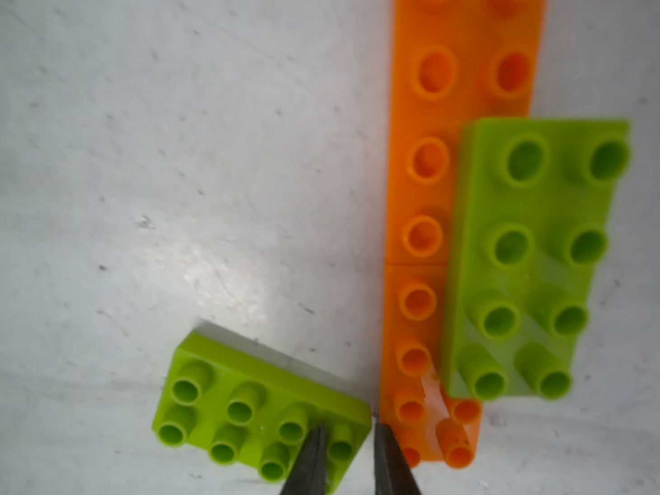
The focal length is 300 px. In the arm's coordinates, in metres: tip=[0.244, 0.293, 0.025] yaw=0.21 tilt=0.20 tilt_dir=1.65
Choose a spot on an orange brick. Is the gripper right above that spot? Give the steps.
Orange brick: pixel (435, 423)
Going straight down, the gripper lands at: (355, 444)
Gap right in the image ≈ 0.024 m
Gap up in the image ≈ 0.007 m
Image right, in the arm's axes = (cos(yaw), sin(yaw)) = (cos(0.21), sin(0.21)) = (0.978, 0.208)
Image up, in the arm's axes = (-sin(yaw), cos(yaw)) = (-0.208, 0.978)
Move = gap right × image right + gap up × image up = 0.024 × (0.978, 0.208) + 0.007 × (-0.208, 0.978) = (0.022, 0.012) m
Target = tip + move = (0.244, 0.293) + (0.022, 0.012) = (0.266, 0.305) m
Length of the move = √(0.022² + 0.012²) = 0.025 m
Lined up (within 0.02 m)? 0.025 ≥ 0.02, so no
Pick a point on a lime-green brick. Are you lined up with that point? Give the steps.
Lime-green brick: pixel (236, 407)
Going straight down, the gripper lands at: (355, 444)
Gap right in the image ≈ -0.036 m
Gap up in the image ≈ 0.013 m
Image right, in the arm's axes = (cos(yaw), sin(yaw)) = (cos(0.21), sin(0.21)) = (0.978, 0.208)
Image up, in the arm's axes = (-sin(yaw), cos(yaw)) = (-0.208, 0.978)
Move = gap right × image right + gap up × image up = -0.036 × (0.978, 0.208) + 0.013 × (-0.208, 0.978) = (-0.038, 0.005) m
Target = tip + move = (0.244, 0.293) + (-0.038, 0.005) = (0.206, 0.298) m
Length of the move = √((-0.038)² + 0.005²) = 0.038 m
Lined up (within 0.02 m)? 0.038 ≥ 0.02, so no
